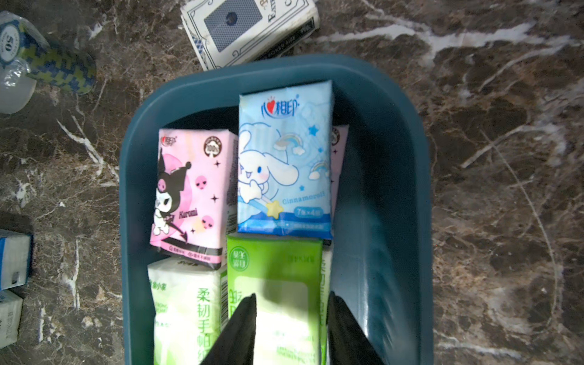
With respect to the fingers, the white-and-green pack at x=182, y=303 is located on the left.
Of the two candidates, the pink cartoon pack at x=192, y=189 and the green pack at x=274, y=268, the one nearest the TCP is the green pack.
Relative to where the jaws point in the wrist view, the blue cartoon pack at x=284, y=164 is 5 cm up.
The distance from the camera to the white-and-green pack at x=182, y=303 is 12 cm.
To be level with the blue cartoon pack at x=284, y=164, the gripper must still advance 4 cm.
